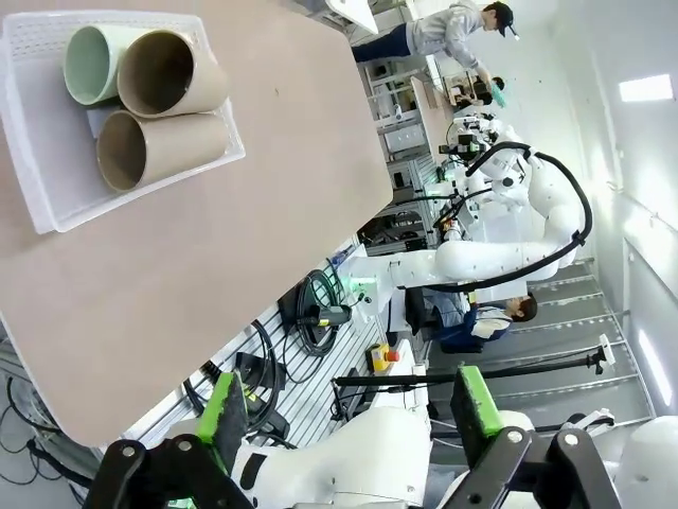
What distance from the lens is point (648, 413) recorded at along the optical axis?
2.757 metres

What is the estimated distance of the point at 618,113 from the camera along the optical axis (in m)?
2.919

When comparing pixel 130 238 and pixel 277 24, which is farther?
pixel 277 24

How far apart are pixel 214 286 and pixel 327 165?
1.530 ft

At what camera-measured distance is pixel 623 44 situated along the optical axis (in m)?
2.350

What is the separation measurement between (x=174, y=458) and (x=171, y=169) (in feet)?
1.126

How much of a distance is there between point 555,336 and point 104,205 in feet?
15.929

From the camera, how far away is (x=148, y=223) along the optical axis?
0.419 m

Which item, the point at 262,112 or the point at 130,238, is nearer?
the point at 130,238

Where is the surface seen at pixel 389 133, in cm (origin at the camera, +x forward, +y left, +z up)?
(336.9, -46.1, 115.5)

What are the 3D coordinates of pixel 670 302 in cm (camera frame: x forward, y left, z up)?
(250.1, -297.5, -39.0)

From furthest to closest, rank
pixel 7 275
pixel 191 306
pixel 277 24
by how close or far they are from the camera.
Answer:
pixel 277 24, pixel 191 306, pixel 7 275

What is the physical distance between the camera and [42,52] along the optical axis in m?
0.283

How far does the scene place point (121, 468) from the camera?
0.265 feet

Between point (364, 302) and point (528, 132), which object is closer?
point (364, 302)

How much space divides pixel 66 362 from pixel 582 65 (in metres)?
4.991

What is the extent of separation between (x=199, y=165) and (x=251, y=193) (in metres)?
0.174

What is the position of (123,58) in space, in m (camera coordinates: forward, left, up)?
(0.295, 0.210, 0.195)

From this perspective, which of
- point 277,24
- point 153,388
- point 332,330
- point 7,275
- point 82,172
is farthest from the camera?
point 332,330

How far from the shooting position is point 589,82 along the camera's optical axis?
3381 mm

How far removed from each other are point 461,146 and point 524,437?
1189 millimetres

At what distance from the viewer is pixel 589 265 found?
4.636 meters

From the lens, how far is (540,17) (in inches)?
146.10
